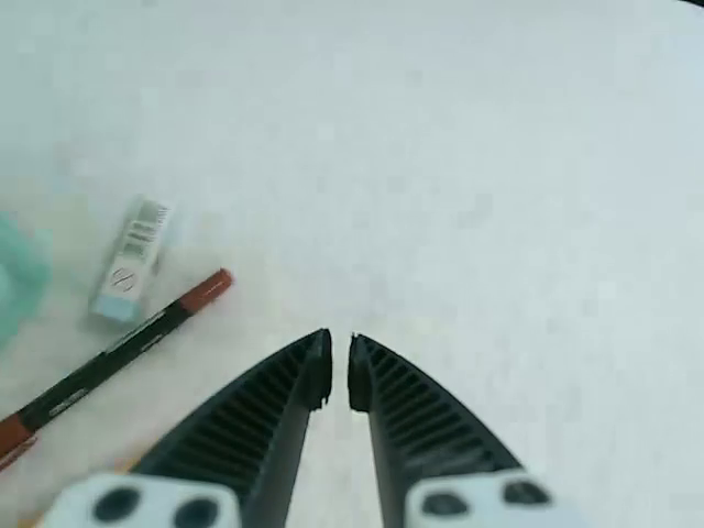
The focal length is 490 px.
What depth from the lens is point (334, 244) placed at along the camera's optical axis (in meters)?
0.249

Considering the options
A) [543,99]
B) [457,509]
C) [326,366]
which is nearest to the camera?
[457,509]

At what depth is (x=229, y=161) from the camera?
256 millimetres

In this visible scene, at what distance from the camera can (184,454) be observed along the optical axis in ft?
0.288

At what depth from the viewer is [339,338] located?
23.3 cm

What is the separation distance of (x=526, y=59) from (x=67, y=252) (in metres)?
0.274

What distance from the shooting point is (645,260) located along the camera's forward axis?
10.57 inches

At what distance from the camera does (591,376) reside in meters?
0.243

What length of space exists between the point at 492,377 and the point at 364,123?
15.0cm

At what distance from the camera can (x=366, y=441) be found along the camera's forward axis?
0.721ft

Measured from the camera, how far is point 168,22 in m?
0.280

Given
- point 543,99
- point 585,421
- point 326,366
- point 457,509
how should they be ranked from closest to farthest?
point 457,509 → point 326,366 → point 585,421 → point 543,99

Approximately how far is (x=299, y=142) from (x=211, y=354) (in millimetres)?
119

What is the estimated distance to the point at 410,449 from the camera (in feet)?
0.305

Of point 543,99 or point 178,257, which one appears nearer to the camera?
point 178,257

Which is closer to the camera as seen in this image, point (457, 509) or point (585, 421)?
point (457, 509)

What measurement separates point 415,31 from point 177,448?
28.0cm

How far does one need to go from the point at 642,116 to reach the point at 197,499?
323 mm

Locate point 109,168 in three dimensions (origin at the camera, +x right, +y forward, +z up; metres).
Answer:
(-0.125, 0.247, 0.047)

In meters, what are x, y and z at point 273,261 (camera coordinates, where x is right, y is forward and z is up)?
(-0.044, 0.242, 0.002)

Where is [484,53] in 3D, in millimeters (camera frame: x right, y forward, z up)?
(73, 301, 127)

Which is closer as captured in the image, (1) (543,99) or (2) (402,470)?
(2) (402,470)

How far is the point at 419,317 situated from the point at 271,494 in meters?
0.158
